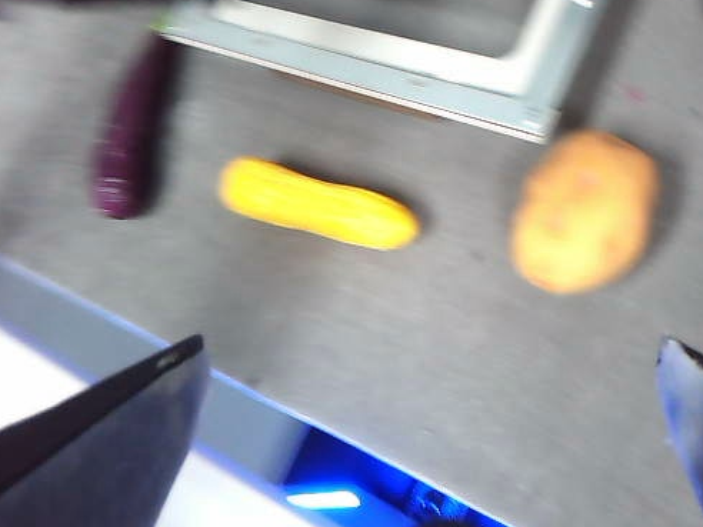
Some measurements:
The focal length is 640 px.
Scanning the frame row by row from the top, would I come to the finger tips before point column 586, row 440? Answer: yes
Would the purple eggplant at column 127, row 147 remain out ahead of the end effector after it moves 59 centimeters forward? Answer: no
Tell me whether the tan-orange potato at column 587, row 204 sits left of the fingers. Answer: no
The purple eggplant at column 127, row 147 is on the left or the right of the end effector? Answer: left
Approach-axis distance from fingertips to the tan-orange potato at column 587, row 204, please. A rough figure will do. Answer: 18 centimeters
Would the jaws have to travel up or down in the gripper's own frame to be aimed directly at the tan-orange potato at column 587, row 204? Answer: down
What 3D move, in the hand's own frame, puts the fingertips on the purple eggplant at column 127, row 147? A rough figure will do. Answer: 21 centimeters left; 4 centimeters down; 32 centimeters forward
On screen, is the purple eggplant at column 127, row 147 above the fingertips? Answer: yes
